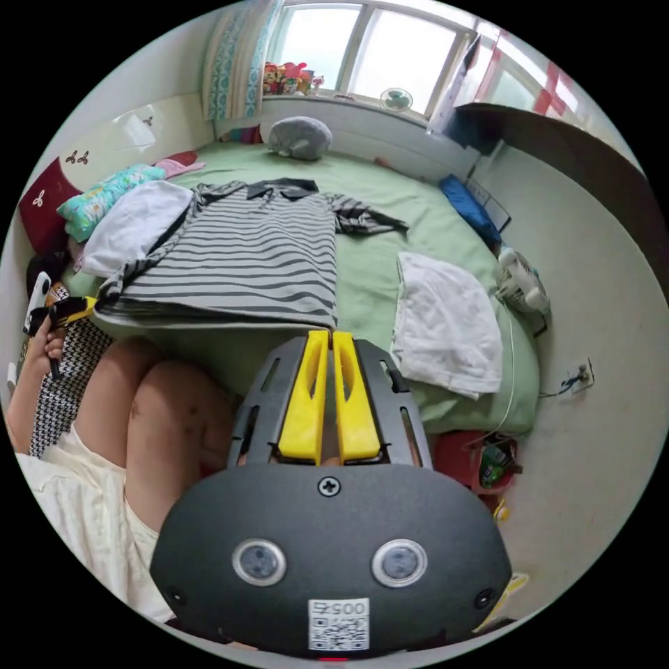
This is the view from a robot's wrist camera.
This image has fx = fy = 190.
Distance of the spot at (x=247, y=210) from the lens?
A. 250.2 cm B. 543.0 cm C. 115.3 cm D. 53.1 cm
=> D.
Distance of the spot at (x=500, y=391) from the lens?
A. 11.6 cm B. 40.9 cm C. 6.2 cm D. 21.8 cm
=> B.
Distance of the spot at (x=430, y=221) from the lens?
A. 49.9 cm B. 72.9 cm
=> B.
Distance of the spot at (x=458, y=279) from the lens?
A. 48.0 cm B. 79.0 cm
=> A.
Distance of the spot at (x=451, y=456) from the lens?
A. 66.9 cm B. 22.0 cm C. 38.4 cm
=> A.
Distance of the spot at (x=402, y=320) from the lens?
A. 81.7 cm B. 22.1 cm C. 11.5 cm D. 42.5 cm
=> D.
